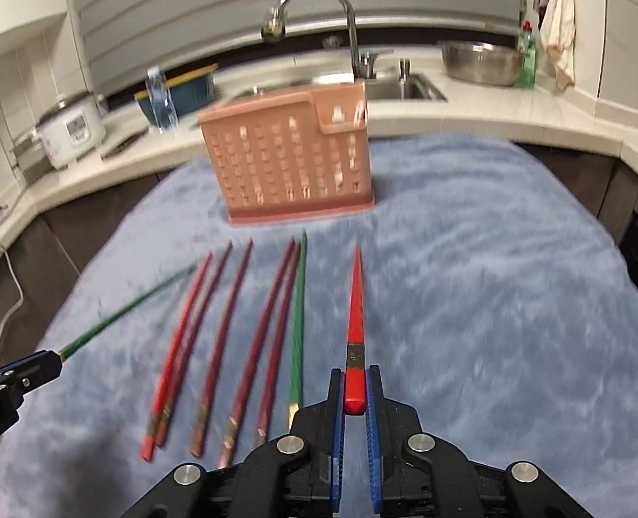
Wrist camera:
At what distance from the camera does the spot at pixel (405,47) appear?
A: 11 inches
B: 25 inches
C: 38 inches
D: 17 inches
C: 38 inches

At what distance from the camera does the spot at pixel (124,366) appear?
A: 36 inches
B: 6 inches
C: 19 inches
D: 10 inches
D: 10 inches

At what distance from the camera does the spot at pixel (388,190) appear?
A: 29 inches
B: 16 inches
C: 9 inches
B: 16 inches

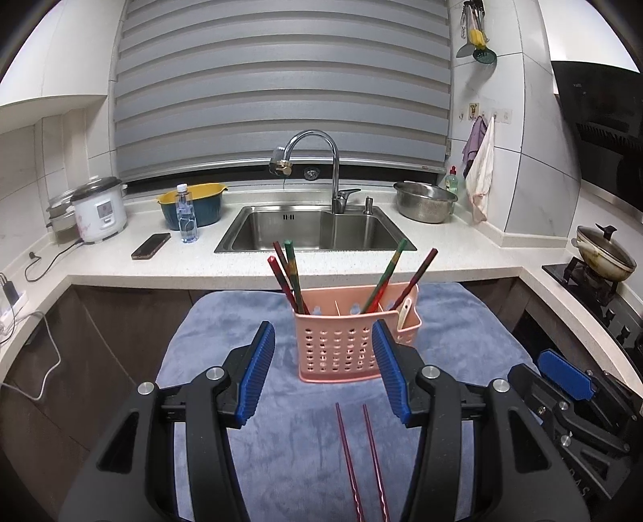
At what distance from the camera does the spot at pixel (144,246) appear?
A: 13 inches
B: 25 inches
B: 25 inches

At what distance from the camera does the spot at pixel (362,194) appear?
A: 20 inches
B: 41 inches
B: 41 inches

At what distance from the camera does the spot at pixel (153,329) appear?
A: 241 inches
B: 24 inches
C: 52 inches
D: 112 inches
B: 24 inches

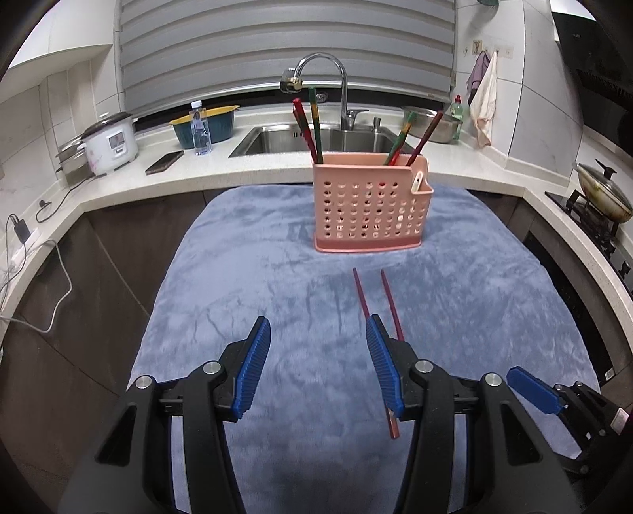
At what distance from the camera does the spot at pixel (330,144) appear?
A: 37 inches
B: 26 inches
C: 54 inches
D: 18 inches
A: 37 inches

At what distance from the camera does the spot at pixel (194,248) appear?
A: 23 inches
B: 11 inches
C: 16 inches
C: 16 inches

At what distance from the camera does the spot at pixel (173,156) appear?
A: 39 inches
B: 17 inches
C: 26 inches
C: 26 inches

